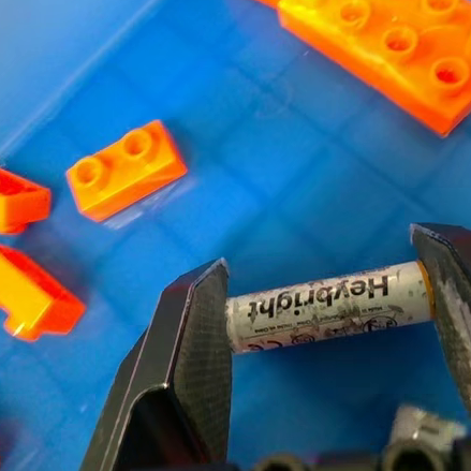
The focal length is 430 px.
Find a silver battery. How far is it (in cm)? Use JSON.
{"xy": [321, 303], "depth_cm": 9.6}
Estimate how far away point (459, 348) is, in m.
0.08
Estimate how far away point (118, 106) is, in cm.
14.4
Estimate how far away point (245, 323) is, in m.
0.10
